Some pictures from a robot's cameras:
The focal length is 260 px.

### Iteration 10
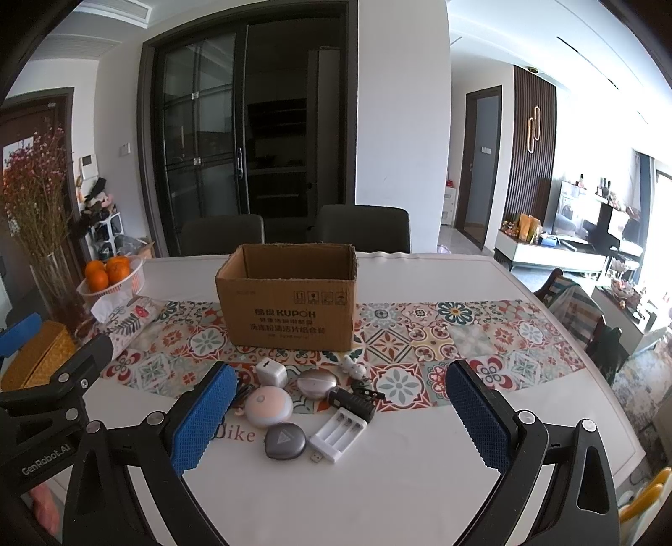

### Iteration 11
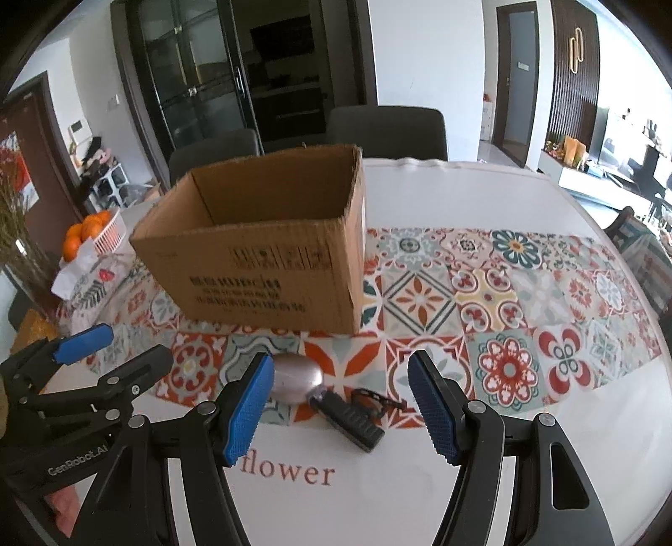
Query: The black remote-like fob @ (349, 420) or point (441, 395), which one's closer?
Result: point (441, 395)
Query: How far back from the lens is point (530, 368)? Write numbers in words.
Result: two hundred twenty-one millimetres
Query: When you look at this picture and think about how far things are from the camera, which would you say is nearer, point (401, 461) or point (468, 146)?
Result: point (401, 461)
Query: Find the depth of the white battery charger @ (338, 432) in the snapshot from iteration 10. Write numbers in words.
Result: three hundred twenty-two millimetres
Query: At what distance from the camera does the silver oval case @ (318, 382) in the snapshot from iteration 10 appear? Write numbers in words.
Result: three hundred seventy-six millimetres
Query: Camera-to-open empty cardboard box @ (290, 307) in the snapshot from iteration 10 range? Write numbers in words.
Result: four hundred fourteen millimetres
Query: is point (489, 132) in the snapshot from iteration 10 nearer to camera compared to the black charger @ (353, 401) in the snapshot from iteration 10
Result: no
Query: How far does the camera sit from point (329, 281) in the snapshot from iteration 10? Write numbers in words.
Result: three hundred eighty-seven millimetres
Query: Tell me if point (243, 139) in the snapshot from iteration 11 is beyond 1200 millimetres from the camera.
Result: no
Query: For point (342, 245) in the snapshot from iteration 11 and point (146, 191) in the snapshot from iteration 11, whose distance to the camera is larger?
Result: point (146, 191) in the snapshot from iteration 11
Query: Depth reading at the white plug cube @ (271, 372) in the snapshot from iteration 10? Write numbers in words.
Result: three hundred seventy-one millimetres
